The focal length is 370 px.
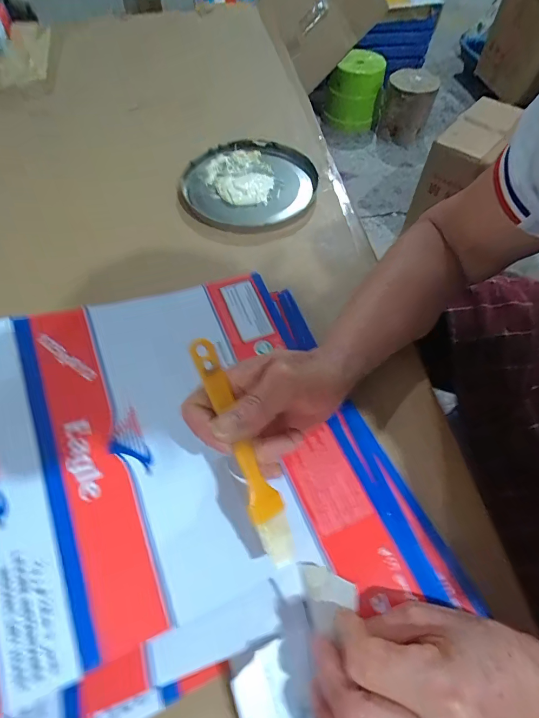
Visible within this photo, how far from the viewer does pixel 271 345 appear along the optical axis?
0.32 metres

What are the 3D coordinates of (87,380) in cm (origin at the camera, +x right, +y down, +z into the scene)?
(-13.5, 1.6, 27.7)

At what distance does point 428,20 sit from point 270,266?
8.181 ft

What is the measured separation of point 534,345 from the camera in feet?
1.35

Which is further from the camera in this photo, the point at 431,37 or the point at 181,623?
the point at 431,37

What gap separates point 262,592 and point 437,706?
10.8 centimetres

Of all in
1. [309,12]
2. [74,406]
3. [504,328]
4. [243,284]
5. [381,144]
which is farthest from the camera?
[381,144]

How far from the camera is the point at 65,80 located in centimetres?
55.8

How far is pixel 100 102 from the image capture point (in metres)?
0.69

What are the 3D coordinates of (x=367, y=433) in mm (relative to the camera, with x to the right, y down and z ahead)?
(80, 60, 303)

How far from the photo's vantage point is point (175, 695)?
220 millimetres

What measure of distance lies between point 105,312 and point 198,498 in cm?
15.7

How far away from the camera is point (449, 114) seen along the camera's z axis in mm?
2082

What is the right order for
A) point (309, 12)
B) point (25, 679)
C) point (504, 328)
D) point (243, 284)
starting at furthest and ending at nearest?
point (309, 12)
point (504, 328)
point (243, 284)
point (25, 679)

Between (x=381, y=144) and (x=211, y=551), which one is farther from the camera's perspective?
(x=381, y=144)

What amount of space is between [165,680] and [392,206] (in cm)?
173.5

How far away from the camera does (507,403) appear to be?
16.77 inches

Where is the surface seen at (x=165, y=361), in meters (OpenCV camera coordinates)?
(-0.082, 0.002, 0.295)

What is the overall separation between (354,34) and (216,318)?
1999 mm

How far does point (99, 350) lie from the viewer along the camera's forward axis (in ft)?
0.92

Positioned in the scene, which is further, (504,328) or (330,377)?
(504,328)

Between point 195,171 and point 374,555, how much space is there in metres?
0.47

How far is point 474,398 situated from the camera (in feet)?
1.49
